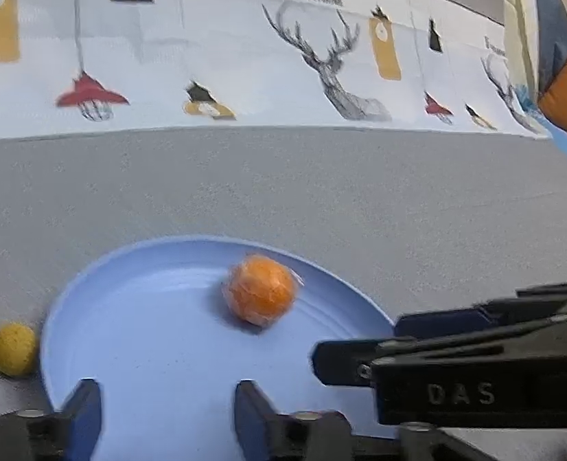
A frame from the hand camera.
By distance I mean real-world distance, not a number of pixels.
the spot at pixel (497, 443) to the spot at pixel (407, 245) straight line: 209 mm
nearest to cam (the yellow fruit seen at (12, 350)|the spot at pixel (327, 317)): the yellow fruit seen at (12, 350)
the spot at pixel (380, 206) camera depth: 505 mm
